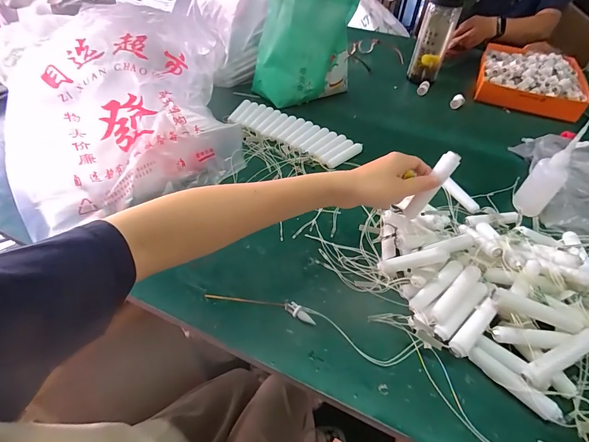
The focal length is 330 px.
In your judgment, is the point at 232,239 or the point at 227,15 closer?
the point at 232,239

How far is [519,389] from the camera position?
35.0 cm

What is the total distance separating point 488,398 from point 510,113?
2.263 feet

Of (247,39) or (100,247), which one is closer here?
(100,247)

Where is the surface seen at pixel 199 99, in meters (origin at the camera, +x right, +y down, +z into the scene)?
(-0.181, -0.230, 0.619)

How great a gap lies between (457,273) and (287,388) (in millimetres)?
427

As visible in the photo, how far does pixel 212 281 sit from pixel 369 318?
0.206 meters

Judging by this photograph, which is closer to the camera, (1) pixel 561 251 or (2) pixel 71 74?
(1) pixel 561 251

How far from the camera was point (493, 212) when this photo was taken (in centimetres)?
52.9

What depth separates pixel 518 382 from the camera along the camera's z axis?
1.156 feet

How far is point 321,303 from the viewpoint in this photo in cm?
42.8

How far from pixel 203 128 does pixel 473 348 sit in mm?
485

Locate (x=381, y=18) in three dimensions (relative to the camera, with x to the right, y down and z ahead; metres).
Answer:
(0.534, -1.257, 2.047)

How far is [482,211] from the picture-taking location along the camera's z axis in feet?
1.763

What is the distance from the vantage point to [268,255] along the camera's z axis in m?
0.479

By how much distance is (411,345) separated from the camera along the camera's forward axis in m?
0.383

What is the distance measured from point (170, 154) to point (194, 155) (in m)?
0.039

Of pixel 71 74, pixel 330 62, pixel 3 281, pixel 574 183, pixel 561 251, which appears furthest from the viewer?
pixel 330 62

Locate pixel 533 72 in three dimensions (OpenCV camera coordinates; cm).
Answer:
(58.2, -36.2, 81.6)

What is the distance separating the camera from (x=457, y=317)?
38.8 cm

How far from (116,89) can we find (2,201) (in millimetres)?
258

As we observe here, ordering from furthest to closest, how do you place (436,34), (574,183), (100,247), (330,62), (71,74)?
(436,34) → (330,62) → (574,183) → (71,74) → (100,247)

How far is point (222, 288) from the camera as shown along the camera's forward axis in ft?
1.417
